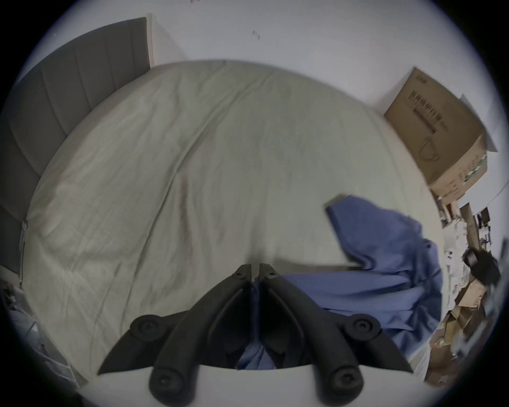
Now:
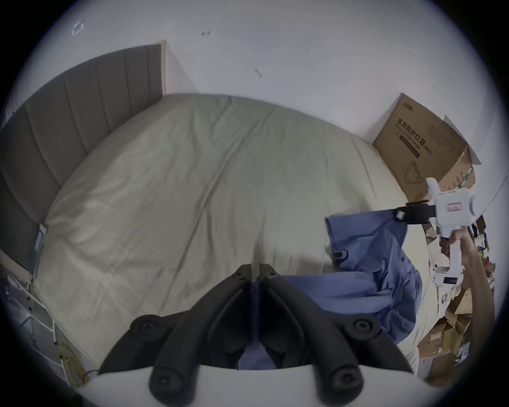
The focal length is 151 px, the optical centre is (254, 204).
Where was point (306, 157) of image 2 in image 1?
[317, 115]
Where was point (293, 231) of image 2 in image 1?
[310, 203]
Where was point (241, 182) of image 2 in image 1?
[233, 137]
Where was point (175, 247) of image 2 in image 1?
[136, 231]
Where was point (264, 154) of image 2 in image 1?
[264, 107]
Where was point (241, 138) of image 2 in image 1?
[236, 93]
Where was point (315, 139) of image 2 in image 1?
[324, 99]
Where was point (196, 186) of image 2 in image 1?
[171, 146]
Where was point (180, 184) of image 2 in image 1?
[152, 146]
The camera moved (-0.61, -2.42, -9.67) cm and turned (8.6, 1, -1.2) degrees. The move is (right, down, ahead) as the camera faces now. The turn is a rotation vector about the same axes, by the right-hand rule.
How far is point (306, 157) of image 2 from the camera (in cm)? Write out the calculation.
In image 1: (317, 115)
Lens distortion: too large to triangulate
Depth by eye ≈ 45.8 cm
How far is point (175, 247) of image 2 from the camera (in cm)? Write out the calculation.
In image 1: (136, 231)
Lens distortion: too large to triangulate
Depth by eye ≈ 22.6 cm
